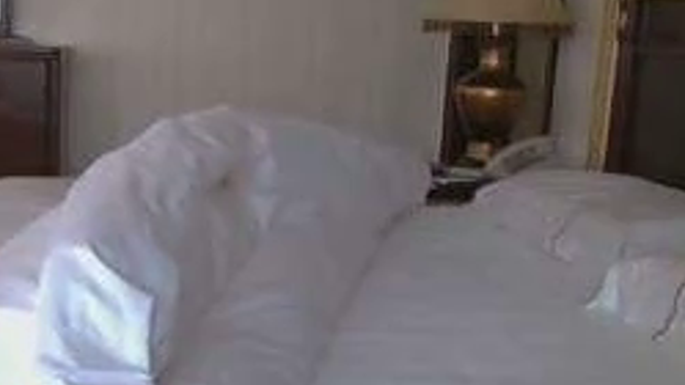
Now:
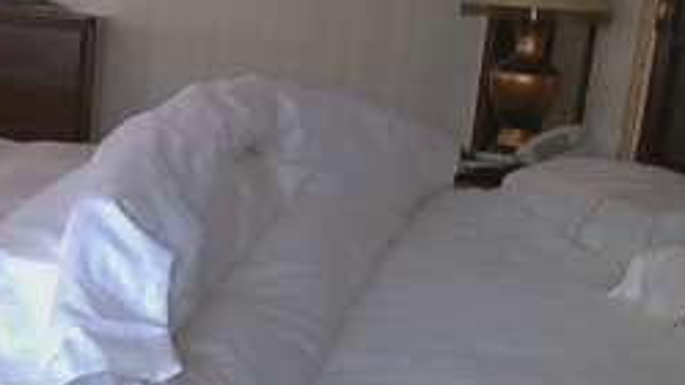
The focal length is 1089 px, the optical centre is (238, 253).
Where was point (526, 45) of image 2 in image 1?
[490, 59]
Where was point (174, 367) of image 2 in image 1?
out of view
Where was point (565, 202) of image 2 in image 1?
[537, 215]
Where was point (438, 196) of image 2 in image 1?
[411, 214]
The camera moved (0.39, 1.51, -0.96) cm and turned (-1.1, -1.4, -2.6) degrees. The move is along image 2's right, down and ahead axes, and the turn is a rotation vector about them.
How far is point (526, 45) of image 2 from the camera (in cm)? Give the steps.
Match in image 1: (490, 59)
Lens distortion: small
With the camera's turn undone = (490, 59) rotated by (1.1, 1.4, 2.6) degrees = (528, 48)
Parallax in y = 48 - 45 = 3 px, too small to triangulate
Depth: about 314.4 cm
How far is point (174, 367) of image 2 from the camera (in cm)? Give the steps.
Match in image 1: out of view, so can't triangulate
Depth: about 78.1 cm
